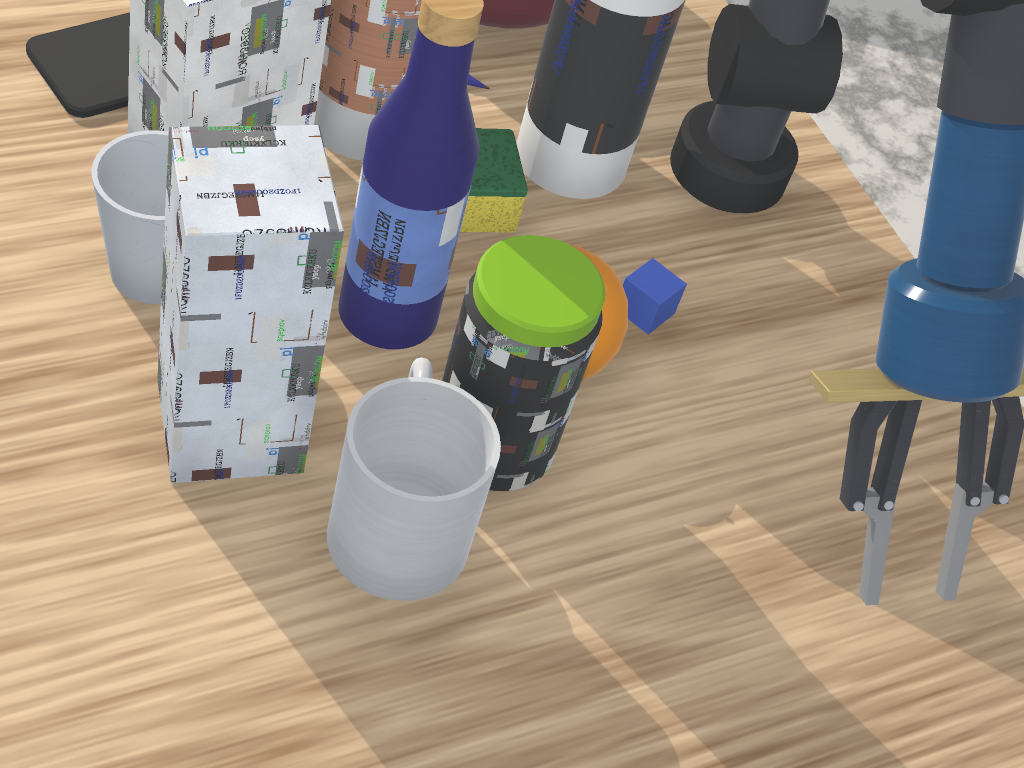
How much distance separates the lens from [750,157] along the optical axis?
1056 mm

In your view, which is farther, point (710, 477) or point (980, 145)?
point (710, 477)

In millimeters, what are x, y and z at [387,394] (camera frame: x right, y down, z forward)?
(-63, 5, 814)

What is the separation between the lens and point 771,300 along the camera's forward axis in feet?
3.38

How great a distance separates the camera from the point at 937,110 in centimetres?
220.1

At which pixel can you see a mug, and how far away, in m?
(415,457), 0.863 m

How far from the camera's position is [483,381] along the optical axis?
2.702 feet

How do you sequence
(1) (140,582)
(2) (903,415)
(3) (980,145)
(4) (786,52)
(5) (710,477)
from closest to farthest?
(3) (980,145)
(2) (903,415)
(1) (140,582)
(5) (710,477)
(4) (786,52)

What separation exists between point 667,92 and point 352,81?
0.850 feet

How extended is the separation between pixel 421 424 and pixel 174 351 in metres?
0.13

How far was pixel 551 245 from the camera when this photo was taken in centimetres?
82.5

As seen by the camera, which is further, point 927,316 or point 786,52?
point 786,52

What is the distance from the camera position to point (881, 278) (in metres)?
1.06

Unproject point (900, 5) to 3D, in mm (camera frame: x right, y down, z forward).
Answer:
(564, -549, 2342)

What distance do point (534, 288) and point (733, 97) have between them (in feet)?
0.90

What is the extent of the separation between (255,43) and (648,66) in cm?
23.7

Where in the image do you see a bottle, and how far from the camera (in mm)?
[414, 186], 843 mm

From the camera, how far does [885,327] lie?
2.405 feet

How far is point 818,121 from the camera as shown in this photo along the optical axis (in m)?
2.13
